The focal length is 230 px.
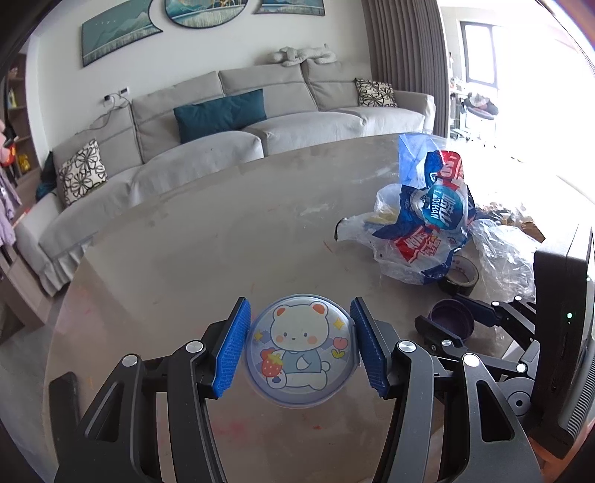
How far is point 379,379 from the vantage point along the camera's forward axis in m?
0.068

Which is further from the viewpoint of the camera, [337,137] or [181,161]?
[337,137]

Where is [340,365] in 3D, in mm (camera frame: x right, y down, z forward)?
(18, 49, 86)

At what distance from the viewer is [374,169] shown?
18.09 inches

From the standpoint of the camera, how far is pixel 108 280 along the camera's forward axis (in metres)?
0.276

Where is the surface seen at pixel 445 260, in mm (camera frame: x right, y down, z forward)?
(135, 10, 179)

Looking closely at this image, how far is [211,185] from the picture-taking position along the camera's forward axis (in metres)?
0.500

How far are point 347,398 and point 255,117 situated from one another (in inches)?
65.38

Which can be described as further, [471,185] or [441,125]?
[441,125]

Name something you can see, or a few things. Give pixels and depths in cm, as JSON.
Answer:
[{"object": "grey sofa", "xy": [231, 138], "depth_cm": 110.8}, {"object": "cartoon bear", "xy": [299, 351], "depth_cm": 9.3}]

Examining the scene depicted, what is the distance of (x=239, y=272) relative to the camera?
10.25 inches

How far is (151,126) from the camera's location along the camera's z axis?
1194 millimetres

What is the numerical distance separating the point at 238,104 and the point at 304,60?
81.7cm

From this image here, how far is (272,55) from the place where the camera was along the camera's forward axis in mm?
1432

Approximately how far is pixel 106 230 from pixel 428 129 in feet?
7.501

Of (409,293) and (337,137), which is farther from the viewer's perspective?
(337,137)

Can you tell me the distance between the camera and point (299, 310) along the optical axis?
10.4 centimetres

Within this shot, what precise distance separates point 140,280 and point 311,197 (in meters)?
0.305
